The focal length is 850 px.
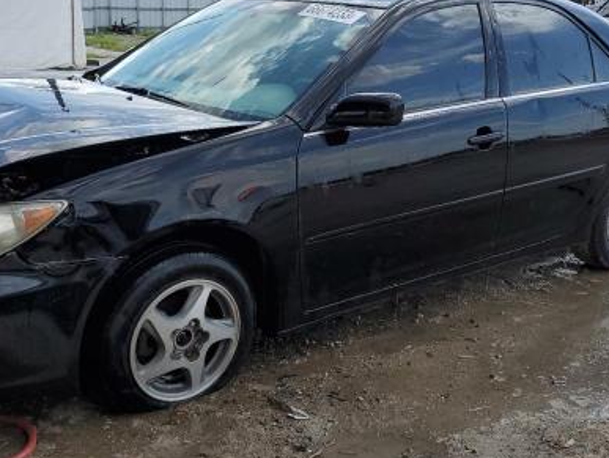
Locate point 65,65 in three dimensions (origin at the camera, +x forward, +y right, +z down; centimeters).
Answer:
(1773, -505, -346)

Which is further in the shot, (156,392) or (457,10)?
(457,10)

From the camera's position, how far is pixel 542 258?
4578 millimetres

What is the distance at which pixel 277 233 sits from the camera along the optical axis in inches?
128

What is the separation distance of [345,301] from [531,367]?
0.92 m

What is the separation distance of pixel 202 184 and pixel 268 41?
3.59ft

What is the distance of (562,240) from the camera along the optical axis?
4.62 metres

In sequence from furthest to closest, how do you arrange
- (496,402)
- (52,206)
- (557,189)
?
(557,189) > (496,402) > (52,206)

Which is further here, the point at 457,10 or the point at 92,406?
the point at 457,10

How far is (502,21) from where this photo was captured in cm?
420

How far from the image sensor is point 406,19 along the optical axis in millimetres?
3801

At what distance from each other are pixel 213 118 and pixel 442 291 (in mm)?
1900

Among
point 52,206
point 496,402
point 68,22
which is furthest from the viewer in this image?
point 68,22

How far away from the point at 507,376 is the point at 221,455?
1408 mm

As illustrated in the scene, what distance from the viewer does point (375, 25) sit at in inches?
145

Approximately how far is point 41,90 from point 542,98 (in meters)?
2.39

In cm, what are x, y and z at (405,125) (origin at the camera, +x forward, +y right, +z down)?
(365, 43, -44)

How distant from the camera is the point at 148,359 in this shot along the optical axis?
10.3ft

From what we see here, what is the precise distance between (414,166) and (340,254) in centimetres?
52

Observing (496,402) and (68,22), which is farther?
(68,22)

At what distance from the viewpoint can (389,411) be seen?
338cm

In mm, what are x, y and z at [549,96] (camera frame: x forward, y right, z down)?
(4292, 1218, -658)

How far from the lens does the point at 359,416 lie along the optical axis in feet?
10.9
